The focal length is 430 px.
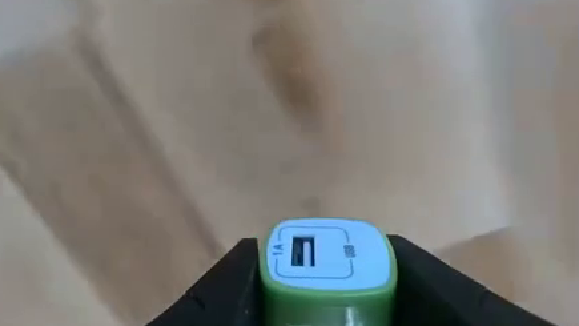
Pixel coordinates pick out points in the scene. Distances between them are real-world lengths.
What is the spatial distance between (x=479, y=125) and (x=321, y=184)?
49 mm

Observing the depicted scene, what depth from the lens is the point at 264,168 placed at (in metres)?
0.123

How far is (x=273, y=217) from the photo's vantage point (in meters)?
0.129

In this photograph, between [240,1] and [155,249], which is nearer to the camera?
[240,1]

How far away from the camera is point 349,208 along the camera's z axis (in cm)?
13.1

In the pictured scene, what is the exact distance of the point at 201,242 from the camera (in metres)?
0.130

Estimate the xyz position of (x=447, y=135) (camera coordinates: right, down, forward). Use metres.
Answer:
(0.046, -0.008, 0.124)

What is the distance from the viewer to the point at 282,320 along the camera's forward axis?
3.25 inches

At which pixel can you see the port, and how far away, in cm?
(312,253), 9.1 cm

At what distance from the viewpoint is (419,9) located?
0.110 metres

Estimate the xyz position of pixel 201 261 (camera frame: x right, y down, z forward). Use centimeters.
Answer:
(-2.7, 3.1, 13.3)

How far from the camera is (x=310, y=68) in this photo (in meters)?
0.113

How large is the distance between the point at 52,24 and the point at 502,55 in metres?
0.114

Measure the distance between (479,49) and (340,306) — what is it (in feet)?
0.258

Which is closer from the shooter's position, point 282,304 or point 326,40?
point 282,304

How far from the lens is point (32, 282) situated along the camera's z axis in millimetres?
130

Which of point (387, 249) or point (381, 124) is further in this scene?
point (381, 124)

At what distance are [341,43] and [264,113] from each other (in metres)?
0.027
